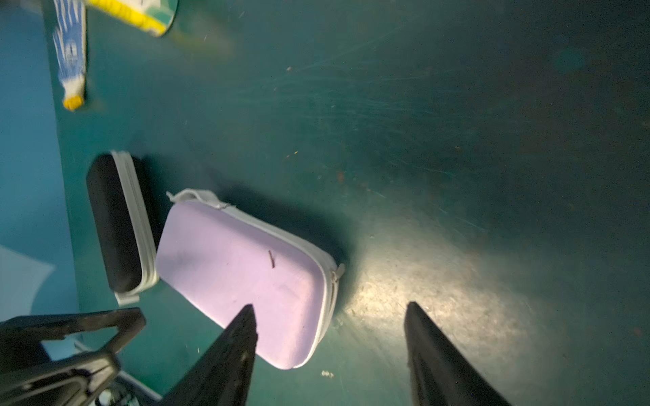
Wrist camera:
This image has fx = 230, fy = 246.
Horizontally speaking, is the lilac sleeve near 246,278 between the black sleeve near 112,225 and the right edge of the image?
(A) yes
(B) no
Answer:
(A)
Putting the lilac sleeve near 246,278 and the black sleeve near 112,225 in a lunchbox without changing their sideways order in the image, on which side does the lilac sleeve near 246,278 end up: right or left?
(A) right
(B) left
Answer:
(A)
